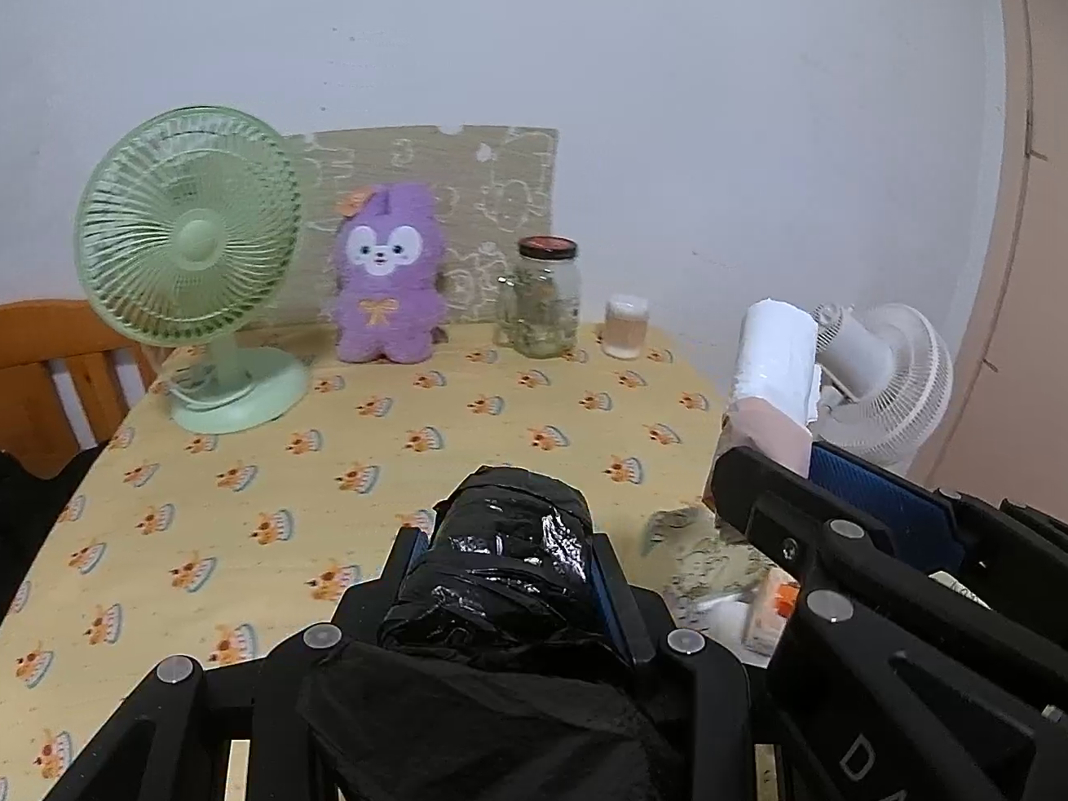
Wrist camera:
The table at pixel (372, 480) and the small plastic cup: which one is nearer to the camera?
table
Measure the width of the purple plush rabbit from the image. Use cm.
12.4
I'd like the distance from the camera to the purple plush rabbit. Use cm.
56.0
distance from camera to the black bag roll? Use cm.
9.6
